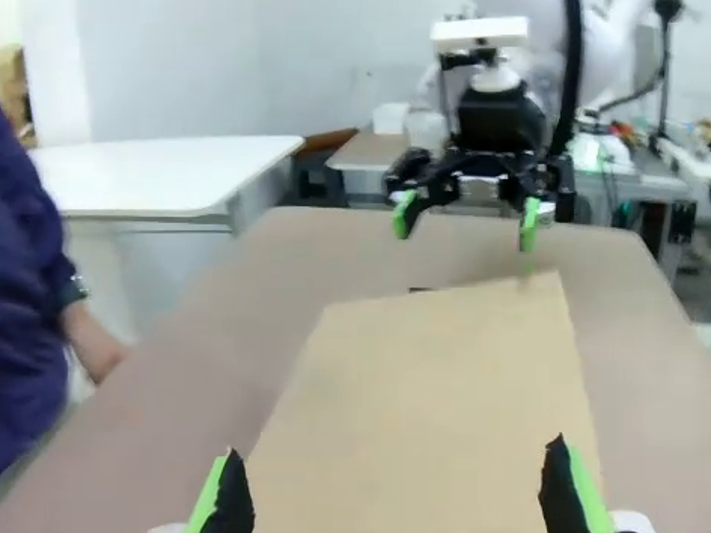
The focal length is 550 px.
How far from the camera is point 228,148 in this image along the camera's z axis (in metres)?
1.300

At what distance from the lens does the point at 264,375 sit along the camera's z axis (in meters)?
0.489

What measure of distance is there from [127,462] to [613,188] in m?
1.588

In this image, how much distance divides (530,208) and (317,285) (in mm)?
328

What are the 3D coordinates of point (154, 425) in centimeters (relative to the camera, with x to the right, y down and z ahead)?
(-17.0, 13.3, 42.6)

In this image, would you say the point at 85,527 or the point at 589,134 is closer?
the point at 85,527

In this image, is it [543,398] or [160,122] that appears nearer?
[543,398]

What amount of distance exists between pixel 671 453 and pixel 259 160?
100.7 centimetres

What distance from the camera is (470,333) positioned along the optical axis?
13.74 inches

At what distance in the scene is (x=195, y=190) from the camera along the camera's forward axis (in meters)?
1.012

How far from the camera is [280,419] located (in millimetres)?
311

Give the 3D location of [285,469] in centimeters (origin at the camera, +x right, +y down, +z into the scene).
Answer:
(-3.7, 10.6, 27.2)

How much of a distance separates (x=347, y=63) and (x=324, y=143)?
57.5 cm

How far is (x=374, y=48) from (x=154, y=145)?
6.286ft

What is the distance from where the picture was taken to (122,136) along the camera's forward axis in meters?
1.823

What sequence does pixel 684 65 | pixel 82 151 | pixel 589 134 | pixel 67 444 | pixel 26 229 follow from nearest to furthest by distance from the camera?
pixel 67 444 < pixel 26 229 < pixel 82 151 < pixel 589 134 < pixel 684 65

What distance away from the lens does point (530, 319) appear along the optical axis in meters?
0.347

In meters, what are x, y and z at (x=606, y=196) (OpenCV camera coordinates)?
(0.792, -0.229, 1.597)

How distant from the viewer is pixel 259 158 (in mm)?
1179

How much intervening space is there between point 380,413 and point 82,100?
5.608 feet

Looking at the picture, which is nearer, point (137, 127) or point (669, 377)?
point (669, 377)

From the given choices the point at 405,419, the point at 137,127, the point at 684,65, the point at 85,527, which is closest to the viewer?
the point at 405,419

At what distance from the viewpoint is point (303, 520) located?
23.8 cm
